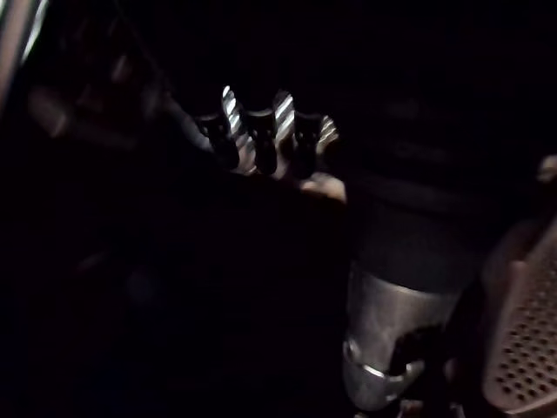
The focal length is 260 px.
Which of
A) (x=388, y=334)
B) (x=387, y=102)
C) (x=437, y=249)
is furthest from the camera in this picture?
(x=388, y=334)

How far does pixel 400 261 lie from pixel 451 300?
0.109 ft

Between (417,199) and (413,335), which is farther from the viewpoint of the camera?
(413,335)

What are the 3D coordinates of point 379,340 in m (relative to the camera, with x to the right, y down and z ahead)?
(0.051, 0.066, 0.141)

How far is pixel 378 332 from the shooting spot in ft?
0.456

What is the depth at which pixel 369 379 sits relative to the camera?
0.153 metres

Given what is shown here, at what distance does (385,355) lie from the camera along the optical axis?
0.470 ft

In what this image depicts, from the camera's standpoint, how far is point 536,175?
75 mm

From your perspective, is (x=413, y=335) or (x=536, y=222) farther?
(x=413, y=335)

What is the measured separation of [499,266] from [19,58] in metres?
0.330

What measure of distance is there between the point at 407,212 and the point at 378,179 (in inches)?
0.66

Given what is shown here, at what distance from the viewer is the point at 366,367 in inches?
5.94

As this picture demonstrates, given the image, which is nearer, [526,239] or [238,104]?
[526,239]

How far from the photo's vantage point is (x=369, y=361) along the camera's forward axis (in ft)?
0.489

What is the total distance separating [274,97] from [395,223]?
74 mm

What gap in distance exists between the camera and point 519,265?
0.319 feet

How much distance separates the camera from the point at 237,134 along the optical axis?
164 millimetres

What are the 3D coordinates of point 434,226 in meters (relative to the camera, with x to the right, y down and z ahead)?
(0.055, 0.004, 0.098)

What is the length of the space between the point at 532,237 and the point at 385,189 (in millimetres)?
54

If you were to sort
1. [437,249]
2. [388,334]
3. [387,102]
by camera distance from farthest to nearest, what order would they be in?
[388,334] → [437,249] → [387,102]

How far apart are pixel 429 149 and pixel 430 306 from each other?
82 millimetres

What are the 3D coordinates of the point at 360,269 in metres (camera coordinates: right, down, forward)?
(0.037, 0.026, 0.130)

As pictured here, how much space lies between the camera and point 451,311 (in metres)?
0.126
